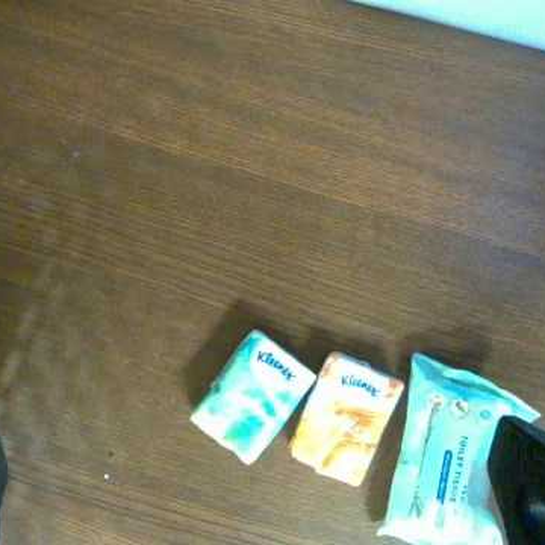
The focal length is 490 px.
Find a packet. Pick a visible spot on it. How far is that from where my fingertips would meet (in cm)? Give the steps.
Where the fingertips would meet: pixel (247, 447), depth ~ 9.5 cm
Packet: pixel (261, 385), depth ~ 32.7 cm
Forward = object depth - fingertip depth = 32.7 - 9.5 = 23.2 cm
Right of the fingertips ~ 0.7 cm
Down from the fingertips ~ 4.0 cm
Straight-line distance = sqrt(forward**2 + right**2 + down**2) = sqrt(23.2**2 + 0.7**2 + 4.0**2) = 23.6 cm
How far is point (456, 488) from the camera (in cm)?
30.2
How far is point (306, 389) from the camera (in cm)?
32.9
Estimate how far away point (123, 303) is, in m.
0.367
